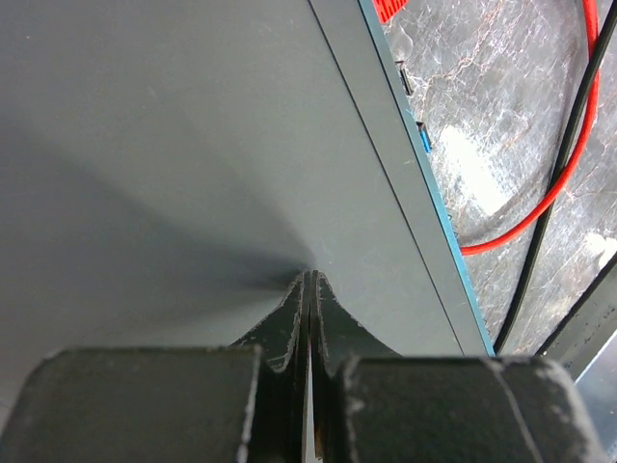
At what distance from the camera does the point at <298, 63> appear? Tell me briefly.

Depth: 12 centimeters.

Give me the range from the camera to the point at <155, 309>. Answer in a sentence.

It's about 13 centimeters away.

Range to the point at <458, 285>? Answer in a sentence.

I'd estimate 20 centimeters.

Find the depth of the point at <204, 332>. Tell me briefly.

Roughly 14 centimeters.

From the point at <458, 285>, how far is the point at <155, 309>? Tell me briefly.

Close to 15 centimeters.

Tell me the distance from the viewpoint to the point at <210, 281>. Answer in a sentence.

It's roughly 14 centimeters from the lens.

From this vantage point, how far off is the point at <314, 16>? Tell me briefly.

12 centimeters or so.

